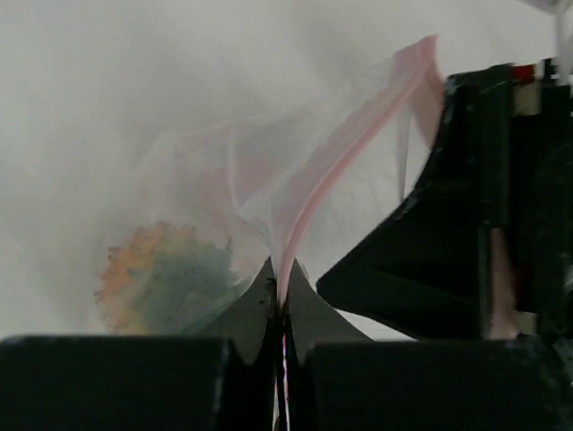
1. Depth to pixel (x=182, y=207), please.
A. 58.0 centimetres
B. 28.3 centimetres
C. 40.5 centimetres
C. 40.5 centimetres
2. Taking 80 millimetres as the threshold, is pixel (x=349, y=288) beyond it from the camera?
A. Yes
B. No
A. Yes
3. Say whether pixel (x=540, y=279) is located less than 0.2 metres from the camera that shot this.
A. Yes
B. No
A. Yes
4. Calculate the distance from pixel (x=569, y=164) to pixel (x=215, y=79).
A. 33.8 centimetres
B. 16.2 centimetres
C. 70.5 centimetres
A. 33.8 centimetres
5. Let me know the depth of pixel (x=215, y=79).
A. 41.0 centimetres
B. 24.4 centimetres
A. 41.0 centimetres
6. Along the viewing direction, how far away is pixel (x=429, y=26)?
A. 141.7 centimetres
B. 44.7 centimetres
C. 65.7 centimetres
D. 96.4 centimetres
B. 44.7 centimetres
